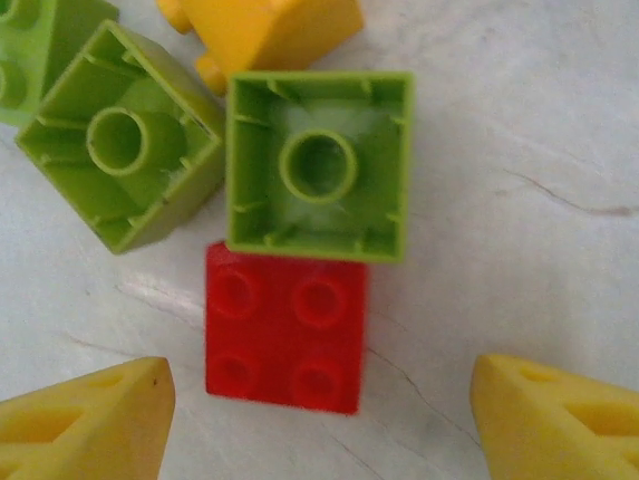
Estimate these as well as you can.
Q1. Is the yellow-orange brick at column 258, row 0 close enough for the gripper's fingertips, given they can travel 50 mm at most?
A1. no

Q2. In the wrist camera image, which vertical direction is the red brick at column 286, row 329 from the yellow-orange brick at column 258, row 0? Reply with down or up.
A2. down

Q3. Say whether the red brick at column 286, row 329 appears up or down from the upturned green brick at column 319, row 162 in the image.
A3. down

